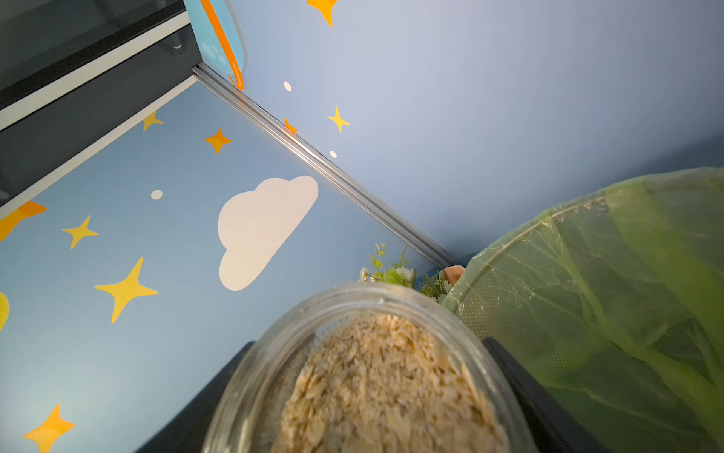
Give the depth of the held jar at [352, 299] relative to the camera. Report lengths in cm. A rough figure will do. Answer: 8
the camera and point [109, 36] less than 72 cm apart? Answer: no
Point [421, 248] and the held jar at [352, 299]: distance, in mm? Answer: 646
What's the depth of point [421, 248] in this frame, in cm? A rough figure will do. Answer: 70
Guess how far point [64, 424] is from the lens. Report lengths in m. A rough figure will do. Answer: 0.42
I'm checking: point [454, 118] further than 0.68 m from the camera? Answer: no
